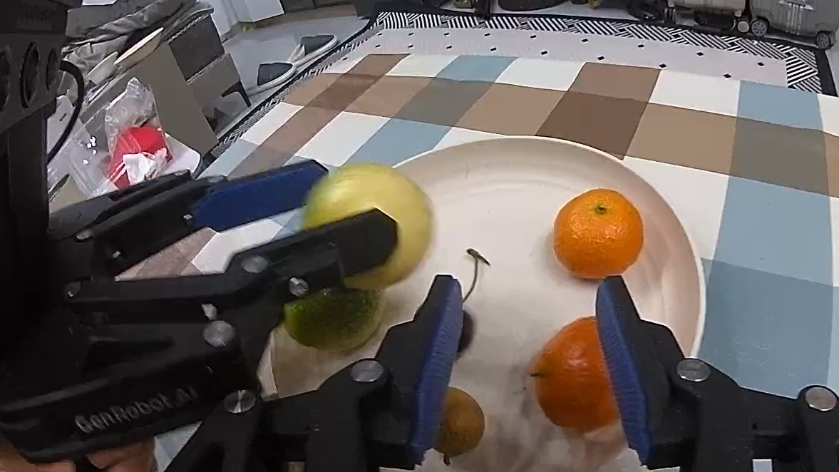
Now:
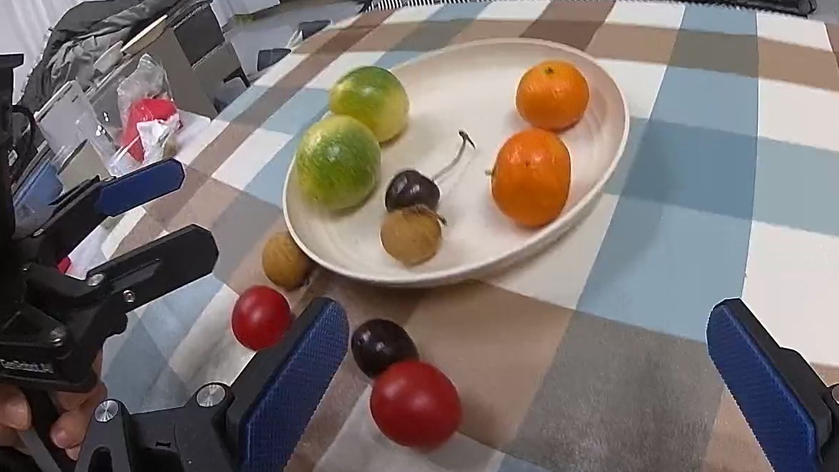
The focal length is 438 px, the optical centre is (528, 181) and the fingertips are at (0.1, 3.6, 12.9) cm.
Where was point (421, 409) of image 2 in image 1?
out of view
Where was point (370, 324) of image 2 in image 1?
out of view
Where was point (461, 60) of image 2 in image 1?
[484, 158]
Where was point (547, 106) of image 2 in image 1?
[599, 255]
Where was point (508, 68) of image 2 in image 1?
[541, 175]
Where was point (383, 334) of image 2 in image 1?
out of view
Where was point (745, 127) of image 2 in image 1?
[819, 271]
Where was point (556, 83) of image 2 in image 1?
[609, 228]
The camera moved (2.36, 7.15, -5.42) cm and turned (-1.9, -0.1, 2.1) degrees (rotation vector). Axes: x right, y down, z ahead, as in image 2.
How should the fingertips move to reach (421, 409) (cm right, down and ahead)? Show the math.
Same point in image 1: out of view, so can't triangulate
Depth by eye ≈ 13.7 cm
Right of the camera ≈ -3.8 cm
Down from the camera ≈ 8.1 cm
Offset = (right, down, depth) − fingertips = (-3.8, 8.1, 13.7) − (0.1, 3.6, 12.9) = (-3.9, 4.5, 0.8) cm
Between the fingers? no
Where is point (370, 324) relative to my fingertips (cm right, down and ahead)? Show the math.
Same point in image 1: out of view, so can't triangulate
Depth by eye ≈ 17.2 cm
Right of the camera ≈ -6.8 cm
Down from the camera ≈ 6.1 cm
Offset = (right, down, depth) − fingertips = (-6.8, 6.1, 17.2) − (0.1, 3.6, 12.9) = (-6.9, 2.5, 4.3) cm
Between the fingers? no
